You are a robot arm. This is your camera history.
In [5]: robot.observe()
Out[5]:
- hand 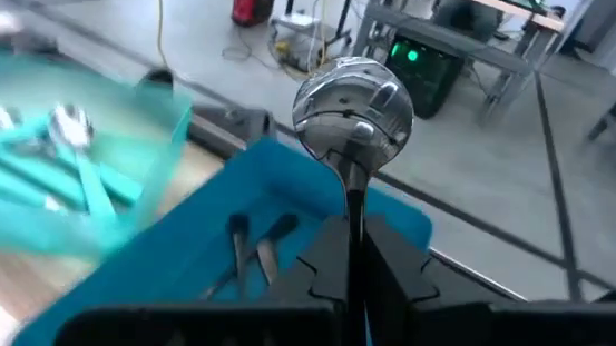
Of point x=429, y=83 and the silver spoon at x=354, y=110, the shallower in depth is the silver spoon at x=354, y=110.
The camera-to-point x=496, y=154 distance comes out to 2.47 m.
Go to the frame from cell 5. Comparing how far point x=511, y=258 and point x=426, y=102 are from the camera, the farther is point x=426, y=102.
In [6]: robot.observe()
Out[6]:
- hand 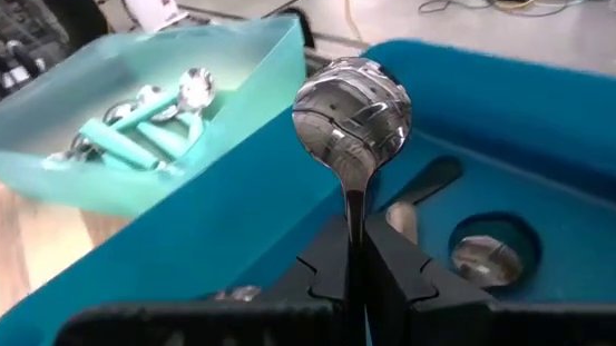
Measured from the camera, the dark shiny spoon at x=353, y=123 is 0.09 m away.
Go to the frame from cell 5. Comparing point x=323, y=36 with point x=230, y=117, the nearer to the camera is point x=230, y=117.
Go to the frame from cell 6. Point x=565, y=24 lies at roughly 1.85 m from the camera.
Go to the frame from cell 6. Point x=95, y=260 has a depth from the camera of 0.16 m.
